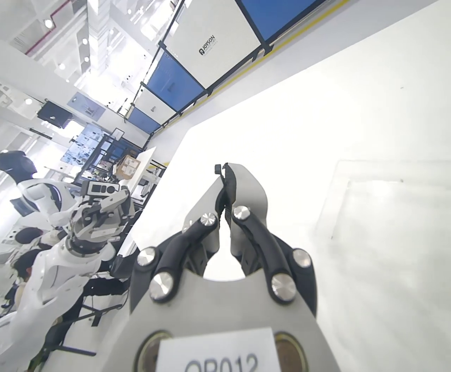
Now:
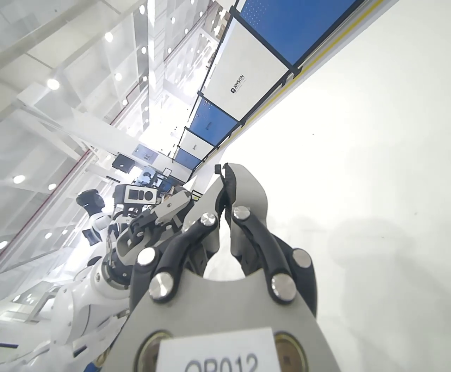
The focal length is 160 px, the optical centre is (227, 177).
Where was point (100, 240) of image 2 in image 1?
[36, 210]
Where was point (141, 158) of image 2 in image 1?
[81, 111]
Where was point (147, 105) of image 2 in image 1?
[87, 37]
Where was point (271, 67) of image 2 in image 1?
[245, 36]
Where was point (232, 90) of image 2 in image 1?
[201, 51]
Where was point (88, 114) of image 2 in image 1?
out of view
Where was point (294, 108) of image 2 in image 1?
[248, 120]
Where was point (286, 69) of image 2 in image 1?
[259, 43]
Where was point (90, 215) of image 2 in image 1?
[17, 181]
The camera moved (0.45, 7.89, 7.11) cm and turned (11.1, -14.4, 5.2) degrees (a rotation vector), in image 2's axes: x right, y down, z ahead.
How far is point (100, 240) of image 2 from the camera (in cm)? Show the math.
Same point in image 1: (36, 210)
Lens distortion: too large to triangulate
Estimated depth: about 150.6 cm
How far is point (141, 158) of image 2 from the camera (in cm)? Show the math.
Same point in image 1: (81, 111)
Lens distortion: too large to triangulate
Estimated depth: about 524.9 cm
